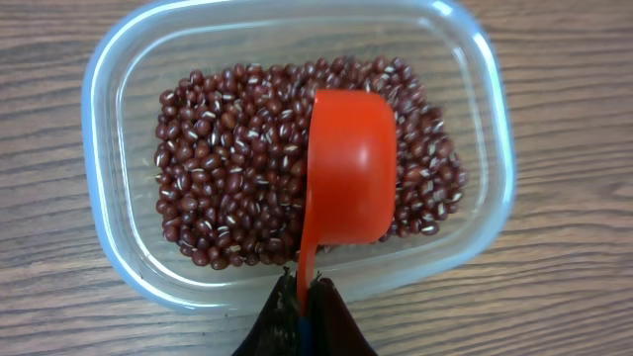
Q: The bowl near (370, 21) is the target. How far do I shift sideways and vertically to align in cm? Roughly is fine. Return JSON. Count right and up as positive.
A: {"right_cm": 3, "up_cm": 8}
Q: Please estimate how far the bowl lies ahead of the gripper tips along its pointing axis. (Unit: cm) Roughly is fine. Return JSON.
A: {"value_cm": 15}
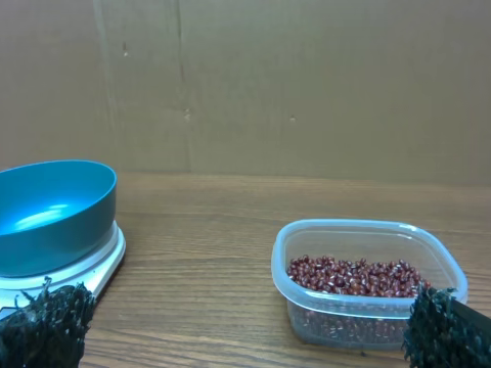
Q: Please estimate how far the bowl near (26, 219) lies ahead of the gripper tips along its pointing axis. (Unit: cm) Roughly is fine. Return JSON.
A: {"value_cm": 27}
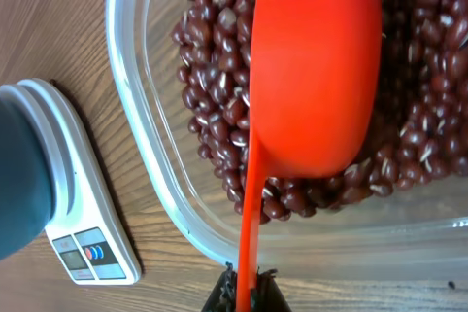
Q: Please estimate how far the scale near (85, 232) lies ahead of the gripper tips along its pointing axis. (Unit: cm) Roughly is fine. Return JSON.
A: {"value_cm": 18}
